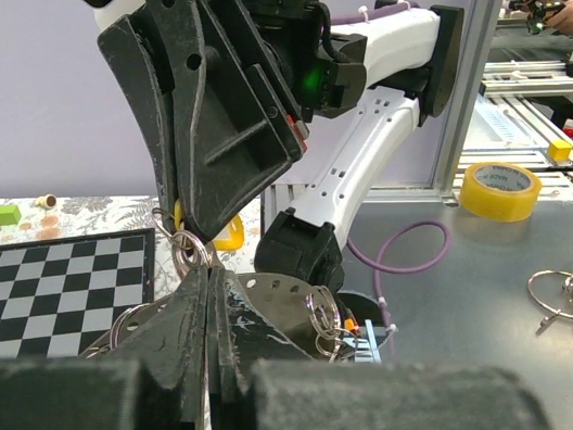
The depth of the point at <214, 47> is 210 mm.
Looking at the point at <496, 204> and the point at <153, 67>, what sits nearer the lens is the point at <153, 67>.
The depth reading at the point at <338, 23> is 413 mm.
